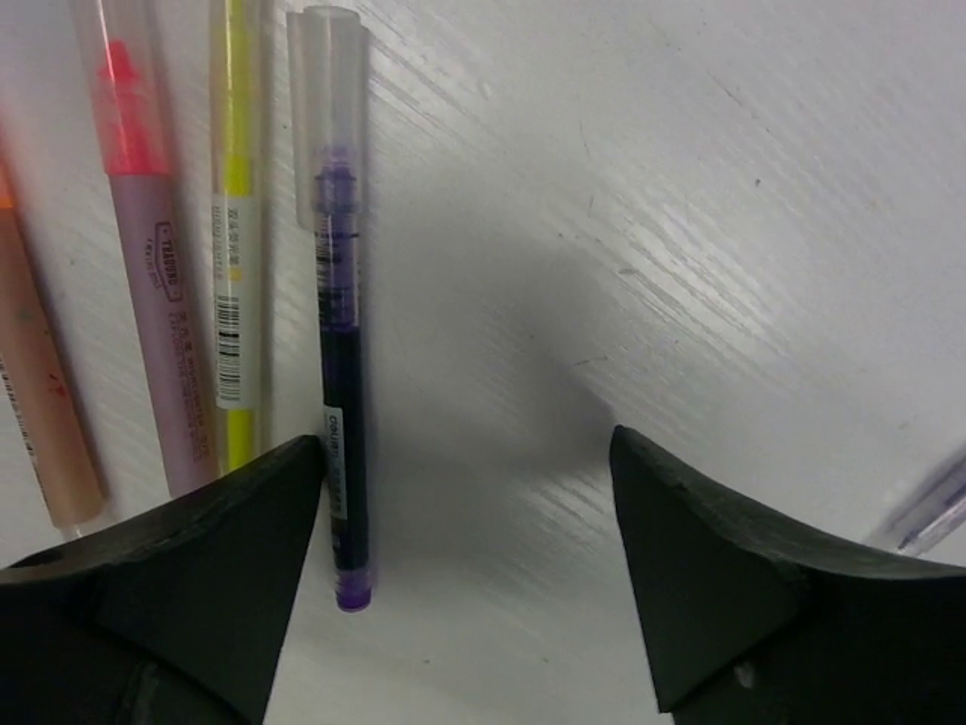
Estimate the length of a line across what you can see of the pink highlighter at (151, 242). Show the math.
Real span ≈ 1.2 cm
Opposite edges: (123, 248), (179, 237)
Apparent span = √((179 - 123)² + (248 - 237)²) = 57 px
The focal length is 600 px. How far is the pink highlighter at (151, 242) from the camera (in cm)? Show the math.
Distance = focal length × real span / apparent span = 600 × 1.2 / 57 = 12.6 cm
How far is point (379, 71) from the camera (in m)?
0.125
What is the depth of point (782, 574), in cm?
6.4
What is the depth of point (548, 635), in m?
0.167
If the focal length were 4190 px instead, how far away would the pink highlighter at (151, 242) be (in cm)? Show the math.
Distance = focal length × real span / apparent span = 4190 × 1.2 / 57 = 88.2 cm
